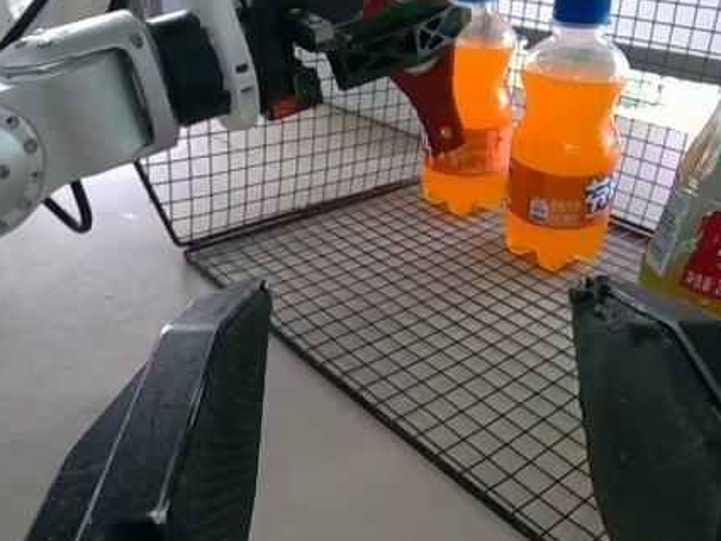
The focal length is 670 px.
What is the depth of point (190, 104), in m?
0.277
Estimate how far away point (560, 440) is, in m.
0.282
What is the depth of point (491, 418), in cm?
29.4
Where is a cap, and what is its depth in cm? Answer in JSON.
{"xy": [579, 5], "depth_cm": 34.9}
